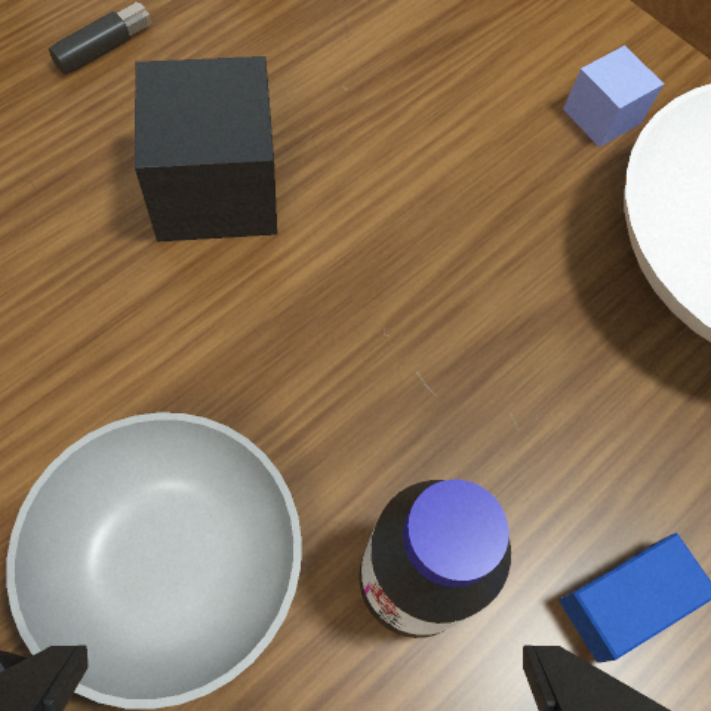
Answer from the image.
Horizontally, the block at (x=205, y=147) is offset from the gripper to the left.
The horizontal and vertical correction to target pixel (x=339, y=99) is 0.2 cm to the right and 13.8 cm up.
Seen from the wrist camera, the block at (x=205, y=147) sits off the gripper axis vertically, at 10.7 cm up.
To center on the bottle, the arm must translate right.
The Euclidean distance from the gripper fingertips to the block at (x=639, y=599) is 20.1 cm.
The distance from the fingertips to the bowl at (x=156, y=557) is 18.6 cm.
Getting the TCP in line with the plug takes 12.5 cm to the left and 17.0 cm up.
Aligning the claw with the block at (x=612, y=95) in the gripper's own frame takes 13.6 cm to the right and 13.7 cm up.
